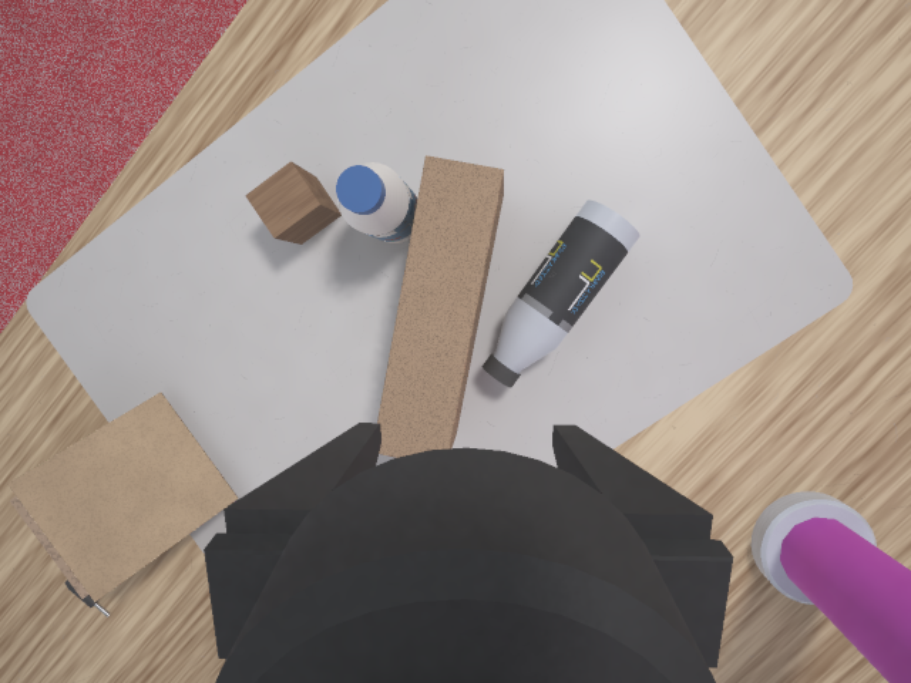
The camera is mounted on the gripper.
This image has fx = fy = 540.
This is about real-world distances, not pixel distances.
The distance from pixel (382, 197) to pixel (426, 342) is 4.0 inches.
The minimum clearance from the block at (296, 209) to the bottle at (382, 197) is 0.8 inches.
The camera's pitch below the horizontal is 83 deg.
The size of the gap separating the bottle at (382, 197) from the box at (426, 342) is 0.4 inches.
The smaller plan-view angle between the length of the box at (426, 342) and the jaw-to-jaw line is 79 deg.
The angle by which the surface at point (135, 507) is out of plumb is 59 deg.
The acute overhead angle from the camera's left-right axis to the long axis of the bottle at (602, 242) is 55 deg.
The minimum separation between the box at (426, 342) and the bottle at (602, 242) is 0.4 inches.
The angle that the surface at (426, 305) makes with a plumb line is 90 deg.
